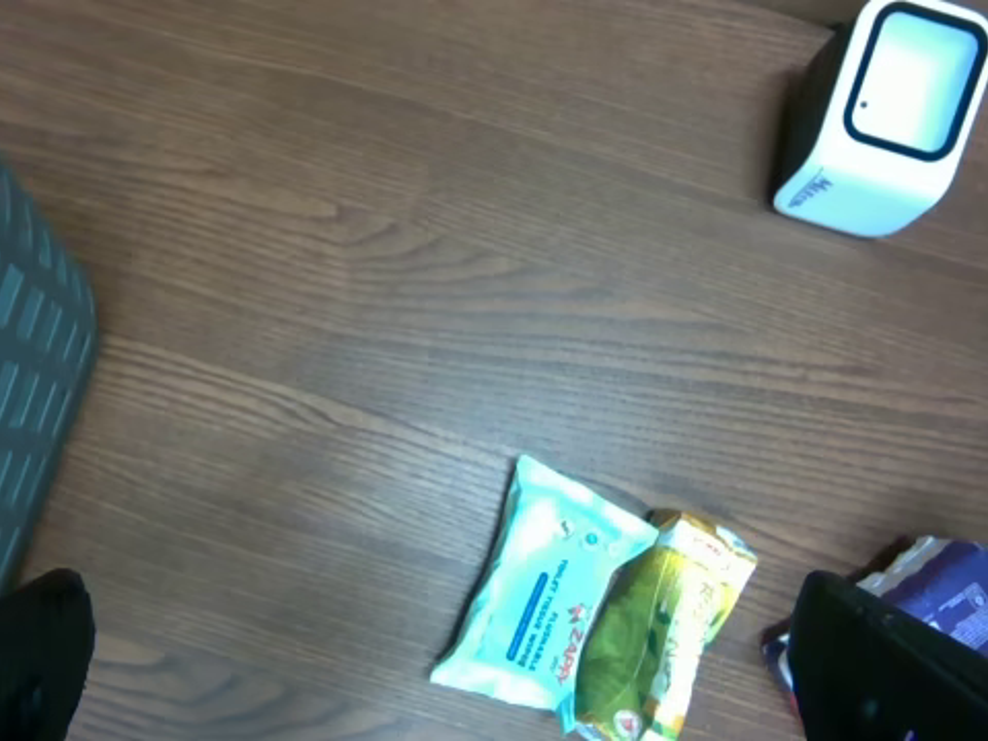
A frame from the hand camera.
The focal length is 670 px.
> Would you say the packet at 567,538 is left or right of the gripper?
right
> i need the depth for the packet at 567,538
14.7 inches
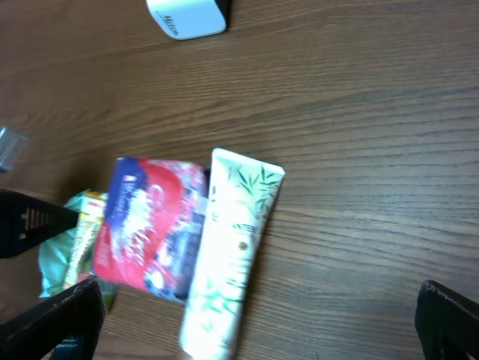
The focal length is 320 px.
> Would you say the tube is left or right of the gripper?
left
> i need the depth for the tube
12.0 inches
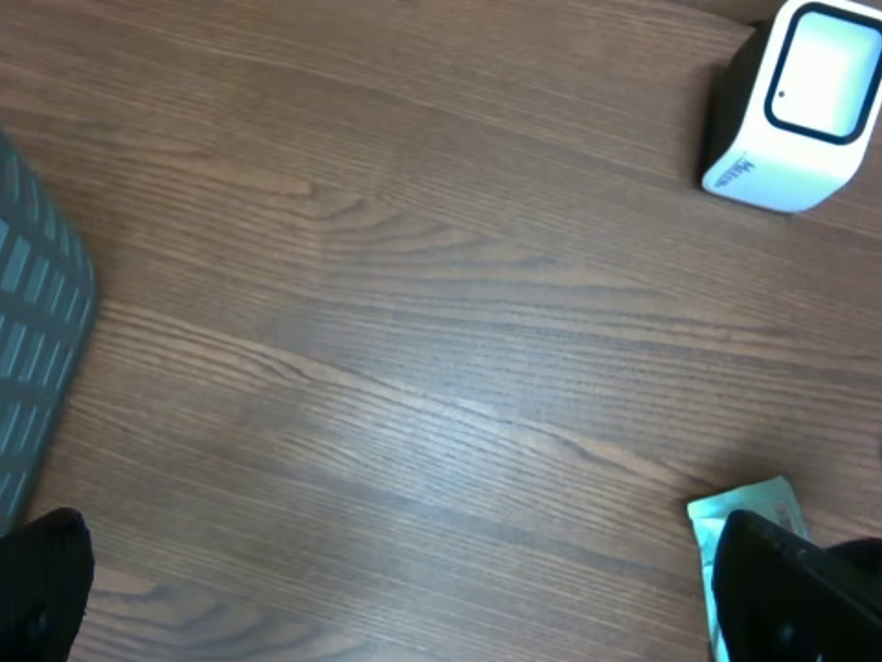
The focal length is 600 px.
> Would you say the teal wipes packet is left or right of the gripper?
right
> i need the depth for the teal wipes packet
16.0 inches
